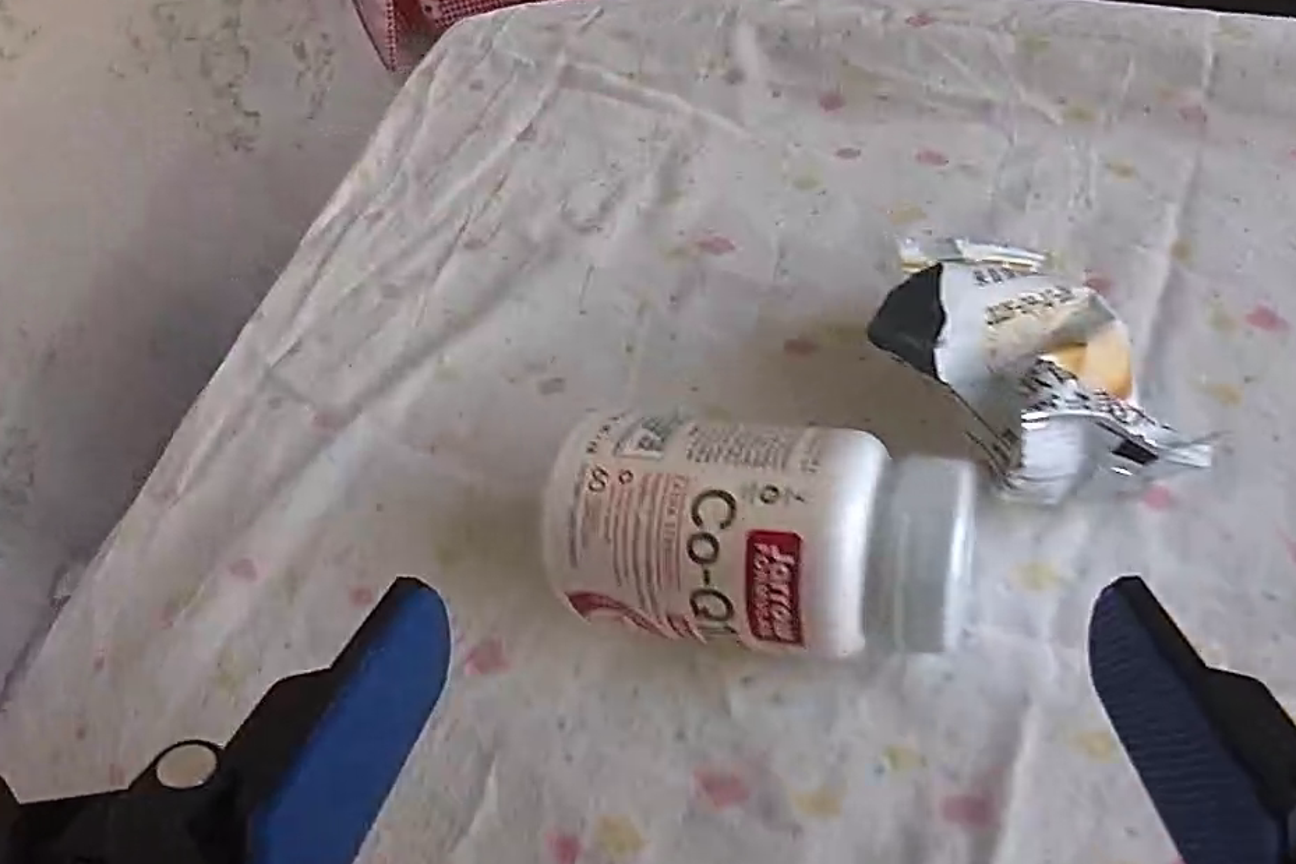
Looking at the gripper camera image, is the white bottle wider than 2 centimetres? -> yes
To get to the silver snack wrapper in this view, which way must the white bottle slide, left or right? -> right
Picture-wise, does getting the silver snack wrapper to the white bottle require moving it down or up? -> down
